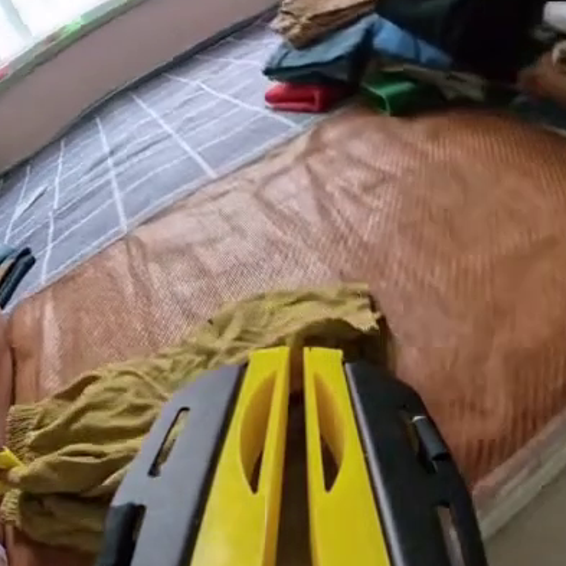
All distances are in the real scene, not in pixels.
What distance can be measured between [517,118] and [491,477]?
1.998ft

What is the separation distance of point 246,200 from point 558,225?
482 millimetres

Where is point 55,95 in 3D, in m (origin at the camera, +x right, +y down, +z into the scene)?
(-1.199, -1.024, 1.878)

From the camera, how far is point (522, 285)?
375 mm

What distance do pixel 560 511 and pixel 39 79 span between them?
265.9 centimetres

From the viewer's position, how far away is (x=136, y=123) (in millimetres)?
1437

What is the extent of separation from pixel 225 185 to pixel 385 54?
0.417 m

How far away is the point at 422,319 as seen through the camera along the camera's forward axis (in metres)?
0.388

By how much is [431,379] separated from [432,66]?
0.610m

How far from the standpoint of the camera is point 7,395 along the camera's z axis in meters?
0.546

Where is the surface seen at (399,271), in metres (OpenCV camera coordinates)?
(0.132, -0.015, 0.450)

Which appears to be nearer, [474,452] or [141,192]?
[474,452]

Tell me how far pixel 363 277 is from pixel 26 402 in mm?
514

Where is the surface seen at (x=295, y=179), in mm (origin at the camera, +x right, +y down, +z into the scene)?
(21, -180, 695)

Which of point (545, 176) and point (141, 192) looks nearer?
point (545, 176)

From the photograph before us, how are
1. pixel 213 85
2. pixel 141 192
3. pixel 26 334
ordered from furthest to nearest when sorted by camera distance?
pixel 213 85 → pixel 141 192 → pixel 26 334

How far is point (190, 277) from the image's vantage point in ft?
1.941

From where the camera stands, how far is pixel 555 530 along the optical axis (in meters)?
0.571

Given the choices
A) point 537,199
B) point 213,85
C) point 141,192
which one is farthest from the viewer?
point 213,85

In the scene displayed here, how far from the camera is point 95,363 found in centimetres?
53.3

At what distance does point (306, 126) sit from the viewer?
2.772ft

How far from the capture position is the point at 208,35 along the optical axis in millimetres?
2097

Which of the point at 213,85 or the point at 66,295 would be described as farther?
the point at 213,85
